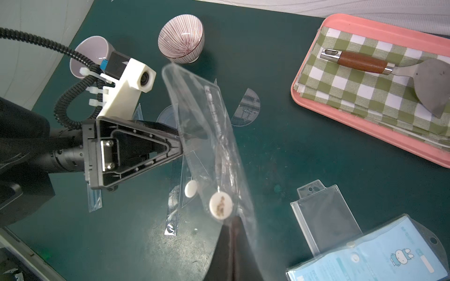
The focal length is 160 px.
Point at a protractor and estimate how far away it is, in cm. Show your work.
Location: (245, 109)
Edge pixels: (239, 126), (256, 94)
Apparent size = sqrt((256 - 239)^2 + (126 - 94)^2) = 36 px
Actual size: about 8.0 cm
Distance from the camera = focal length * actual size / apparent size = 160 * 8.0 / 36 = 35.6 cm
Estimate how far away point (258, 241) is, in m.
0.290
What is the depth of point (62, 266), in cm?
35.0
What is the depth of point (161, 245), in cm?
32.0
